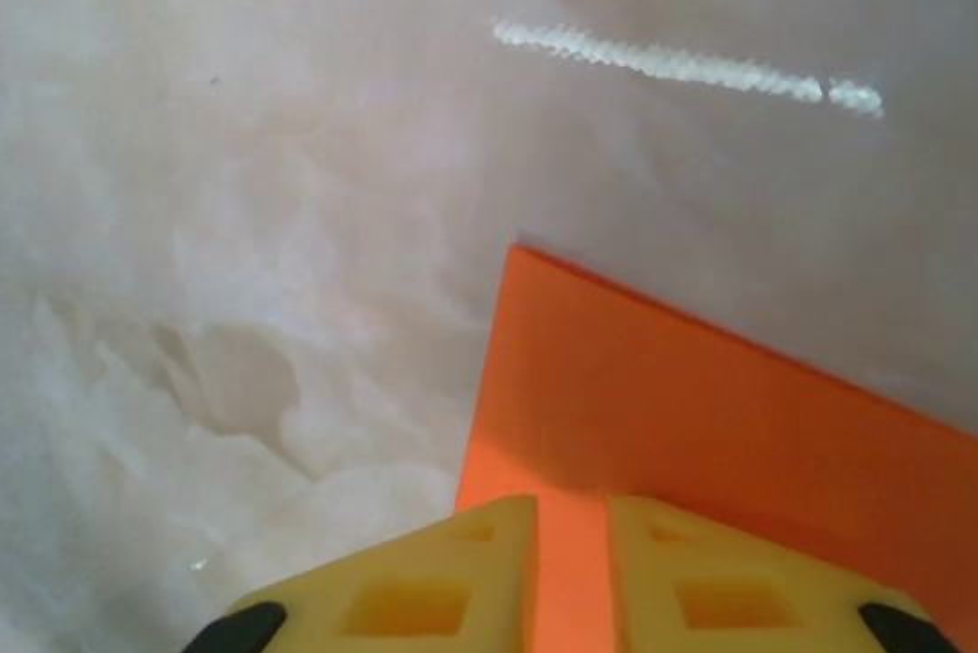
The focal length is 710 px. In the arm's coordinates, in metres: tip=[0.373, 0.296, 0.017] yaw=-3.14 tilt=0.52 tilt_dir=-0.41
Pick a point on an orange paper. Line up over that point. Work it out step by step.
Orange paper: at (612, 393)
Spot straight below the gripper: (595, 504)
Gap right in the image ≈ 0.003 m
Gap up in the image ≈ 0.018 m
Image right, in the arm's axes = (cos(yaw), sin(yaw)) = (cos(-3.14), sin(-3.14)) = (-1.000, -0.002)
Image up, in the arm's axes = (-sin(yaw), cos(yaw)) = (0.002, -1.000)
Move = gap right × image right + gap up × image up = 0.003 × (-1.000, -0.002) + 0.018 × (0.002, -1.000) = (-0.003, -0.018) m
Target = tip + move = (0.373, 0.296) + (-0.003, -0.018) = (0.370, 0.278) m
Distance to move = √((-0.003)² + (-0.018)²) = 0.018 m
Lined up before the move (within 0.02 m)? 0.018 < 0.02, so yes
